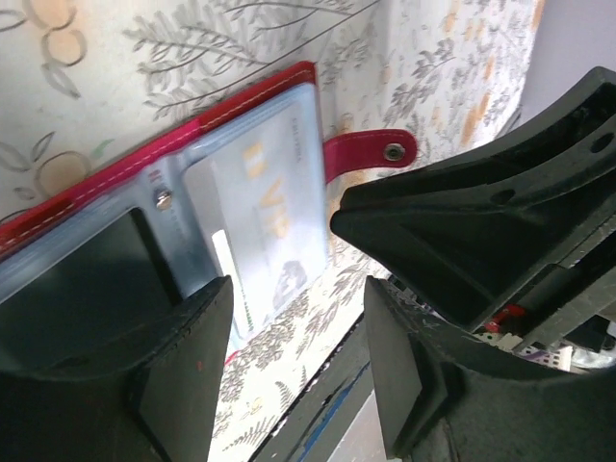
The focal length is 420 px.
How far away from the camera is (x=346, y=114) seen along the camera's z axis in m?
0.200

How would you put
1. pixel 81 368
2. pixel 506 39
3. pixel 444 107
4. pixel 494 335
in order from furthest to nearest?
pixel 506 39, pixel 444 107, pixel 494 335, pixel 81 368

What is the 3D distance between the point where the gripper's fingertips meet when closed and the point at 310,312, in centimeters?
9.2

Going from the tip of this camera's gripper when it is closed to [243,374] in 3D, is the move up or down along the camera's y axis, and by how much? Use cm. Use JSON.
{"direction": "down", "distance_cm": 4.9}

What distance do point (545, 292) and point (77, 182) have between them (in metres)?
0.163

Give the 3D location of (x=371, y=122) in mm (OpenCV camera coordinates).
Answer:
(34, -58, 225)

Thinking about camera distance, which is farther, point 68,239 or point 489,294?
point 489,294

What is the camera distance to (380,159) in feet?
0.662

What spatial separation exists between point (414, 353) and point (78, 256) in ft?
0.270

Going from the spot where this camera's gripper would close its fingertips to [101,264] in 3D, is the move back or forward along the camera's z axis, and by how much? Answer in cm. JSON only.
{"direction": "back", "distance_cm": 4.2}

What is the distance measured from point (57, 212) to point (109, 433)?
6.3 centimetres

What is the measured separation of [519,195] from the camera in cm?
14.2

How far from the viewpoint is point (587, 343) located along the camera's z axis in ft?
1.023

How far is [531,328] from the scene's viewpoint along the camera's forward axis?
0.165m

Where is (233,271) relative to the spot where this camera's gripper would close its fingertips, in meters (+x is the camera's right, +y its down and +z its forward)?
(-0.024, -0.005, 0.002)

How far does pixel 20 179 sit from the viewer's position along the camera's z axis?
9.2 centimetres

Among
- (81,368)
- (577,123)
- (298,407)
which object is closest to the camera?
(81,368)

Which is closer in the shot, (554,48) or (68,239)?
(68,239)

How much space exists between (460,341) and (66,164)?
0.100 meters

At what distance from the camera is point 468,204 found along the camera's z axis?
0.510 feet

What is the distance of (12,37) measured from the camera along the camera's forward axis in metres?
0.083

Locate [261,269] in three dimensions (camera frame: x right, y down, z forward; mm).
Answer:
(-18, 15, 164)

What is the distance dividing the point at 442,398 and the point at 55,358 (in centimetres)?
9.3

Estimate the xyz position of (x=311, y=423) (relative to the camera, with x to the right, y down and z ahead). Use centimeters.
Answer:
(0.2, 13.9, 29.5)

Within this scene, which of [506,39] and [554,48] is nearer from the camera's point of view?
[506,39]

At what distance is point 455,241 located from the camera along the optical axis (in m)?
0.171

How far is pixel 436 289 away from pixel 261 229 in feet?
0.280
